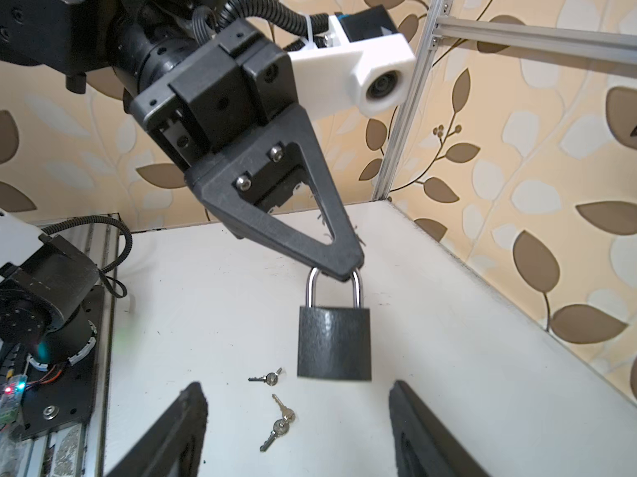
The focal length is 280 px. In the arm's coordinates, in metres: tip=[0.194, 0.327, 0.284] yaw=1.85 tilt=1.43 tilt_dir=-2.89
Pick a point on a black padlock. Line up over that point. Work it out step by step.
Black padlock: at (333, 343)
Spot straight below the gripper: below the picture
Error right in the picture ≈ 0.016 m
Error up in the picture ≈ 0.023 m
Picture right, in the arm's axes = (cos(yaw), sin(yaw)) = (cos(1.85), sin(1.85)) = (-0.276, 0.961)
Picture up, in the arm's axes = (-sin(yaw), cos(yaw)) = (-0.961, -0.276)
Move = error right · picture right + error up · picture up = 0.016 · (-0.276, 0.961) + 0.023 · (-0.961, -0.276) = (-0.027, 0.009) m
New position = tip + move = (0.194, 0.327) + (-0.027, 0.009) = (0.167, 0.336) m
Distance to move = √((-0.027)² + 0.009²) = 0.028 m
Lined up to begin with (within 0.02 m)? 0.028 ≥ 0.02, so no
